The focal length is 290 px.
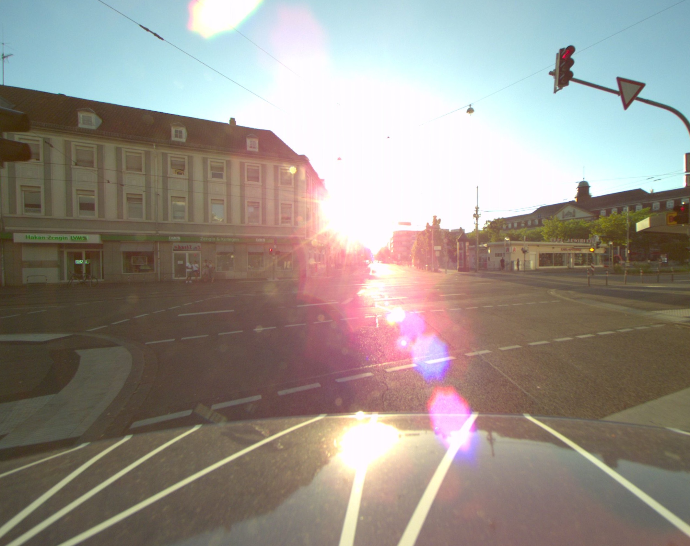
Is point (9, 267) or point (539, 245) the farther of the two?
point (539, 245)

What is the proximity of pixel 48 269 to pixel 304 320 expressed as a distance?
82.2 feet

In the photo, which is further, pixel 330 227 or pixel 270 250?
pixel 330 227

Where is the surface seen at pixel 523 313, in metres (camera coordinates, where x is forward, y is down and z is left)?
(8.71, 1.27, -5.63)

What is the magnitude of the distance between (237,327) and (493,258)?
41312 mm

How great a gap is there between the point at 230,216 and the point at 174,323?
66.0ft

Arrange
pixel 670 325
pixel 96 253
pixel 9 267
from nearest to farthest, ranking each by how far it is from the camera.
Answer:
pixel 670 325 < pixel 9 267 < pixel 96 253

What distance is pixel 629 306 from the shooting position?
30.8ft

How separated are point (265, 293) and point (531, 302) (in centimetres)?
1223

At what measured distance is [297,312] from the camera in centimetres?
993

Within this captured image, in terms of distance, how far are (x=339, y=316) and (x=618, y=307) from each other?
972cm

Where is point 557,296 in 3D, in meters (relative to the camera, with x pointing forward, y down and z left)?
(12.50, 1.07, -9.76)

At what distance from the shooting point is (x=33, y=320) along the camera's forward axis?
33.1 feet

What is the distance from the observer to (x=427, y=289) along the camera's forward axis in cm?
1596

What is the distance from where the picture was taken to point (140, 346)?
6826 millimetres

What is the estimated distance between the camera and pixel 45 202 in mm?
23487

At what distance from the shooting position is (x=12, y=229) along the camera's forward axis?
23.0 m

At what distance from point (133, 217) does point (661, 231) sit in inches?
1330

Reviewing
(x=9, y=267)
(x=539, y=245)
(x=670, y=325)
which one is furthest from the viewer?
(x=539, y=245)

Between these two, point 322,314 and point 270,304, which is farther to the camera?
point 270,304

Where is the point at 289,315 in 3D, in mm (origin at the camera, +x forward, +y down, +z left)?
(9396, 1300, 1647)

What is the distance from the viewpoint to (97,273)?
26.2 m

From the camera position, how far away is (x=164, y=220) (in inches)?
1013
